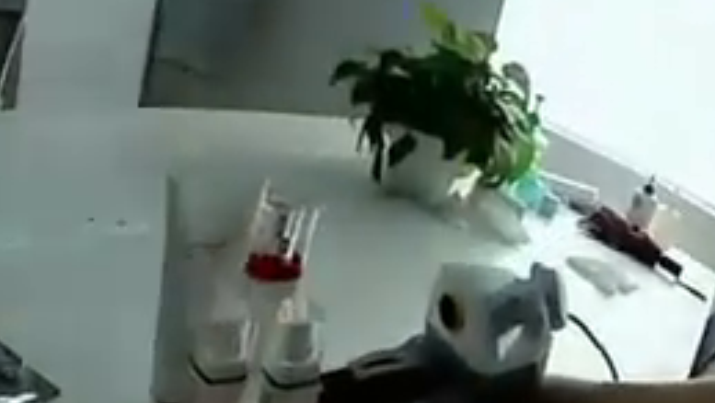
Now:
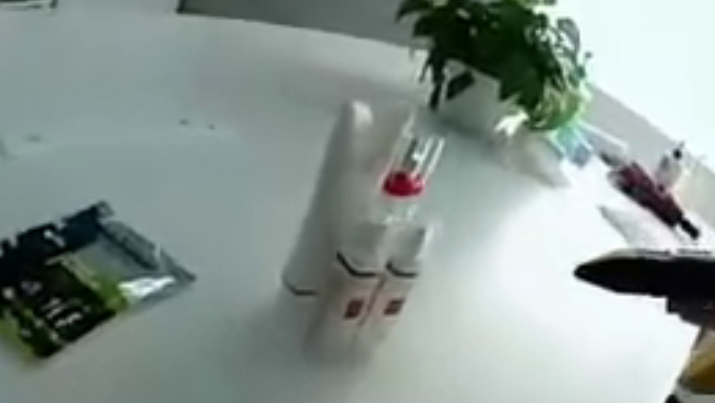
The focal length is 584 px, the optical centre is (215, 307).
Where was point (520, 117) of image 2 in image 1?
[474, 175]
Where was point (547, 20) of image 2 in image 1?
[490, 68]
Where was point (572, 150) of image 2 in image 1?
[536, 203]
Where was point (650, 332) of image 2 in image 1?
hidden
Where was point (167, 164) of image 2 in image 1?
[58, 267]
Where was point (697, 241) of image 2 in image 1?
[679, 278]
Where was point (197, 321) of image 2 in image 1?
out of view
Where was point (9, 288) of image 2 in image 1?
out of view
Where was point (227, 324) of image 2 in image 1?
out of view
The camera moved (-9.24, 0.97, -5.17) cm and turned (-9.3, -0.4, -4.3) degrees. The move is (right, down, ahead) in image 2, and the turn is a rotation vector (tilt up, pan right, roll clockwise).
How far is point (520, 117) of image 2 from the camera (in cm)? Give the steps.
Match in image 1: (474, 175)
Lens distortion: too large to triangulate
Depth ≈ 100.9 cm
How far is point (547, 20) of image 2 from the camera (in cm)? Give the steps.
Match in image 1: (490, 68)
Lens distortion: too large to triangulate
Depth ≈ 87.7 cm
